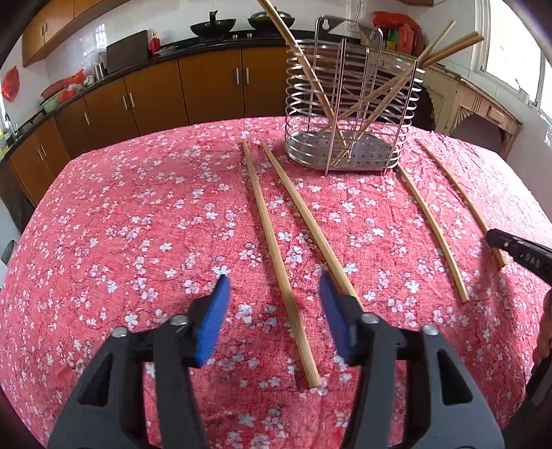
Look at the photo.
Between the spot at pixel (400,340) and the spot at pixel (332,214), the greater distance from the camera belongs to the spot at pixel (332,214).
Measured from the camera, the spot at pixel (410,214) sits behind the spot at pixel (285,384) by 8.6 cm.
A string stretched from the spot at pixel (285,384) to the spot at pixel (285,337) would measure 2.9 cm.
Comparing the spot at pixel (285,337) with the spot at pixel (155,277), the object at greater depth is the spot at pixel (155,277).
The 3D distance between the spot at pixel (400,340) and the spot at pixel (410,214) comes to 15.3 cm.
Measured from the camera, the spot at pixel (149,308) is 12.0 cm away.
